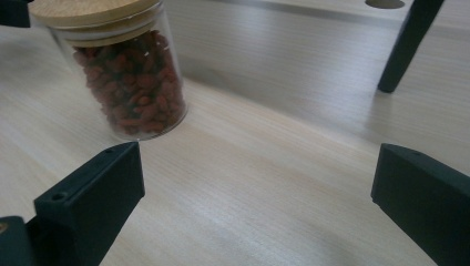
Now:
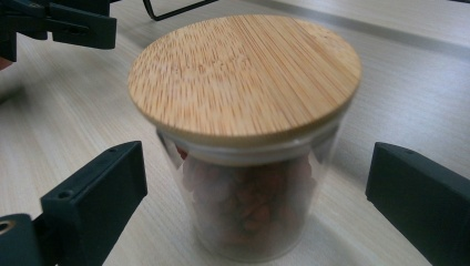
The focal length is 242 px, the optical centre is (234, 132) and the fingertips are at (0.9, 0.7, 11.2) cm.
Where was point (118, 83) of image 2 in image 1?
[41, 62]
